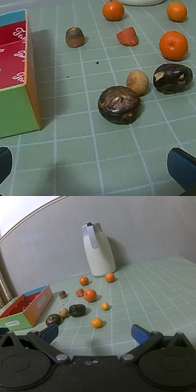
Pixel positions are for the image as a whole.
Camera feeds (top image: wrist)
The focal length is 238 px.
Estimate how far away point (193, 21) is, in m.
0.408
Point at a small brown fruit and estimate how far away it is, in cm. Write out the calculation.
Location: (74, 37)
Edge pixels: (71, 27), (77, 47)
Size in the image = √((77 - 71)² + (47 - 27)²) = 21 px
True size ≈ 3.3 cm
Distance from the camera = focal length · true size / size in the image = 238 · 3.3 / 21 = 37.4 cm
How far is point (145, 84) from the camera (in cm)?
25.2
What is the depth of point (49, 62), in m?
0.342
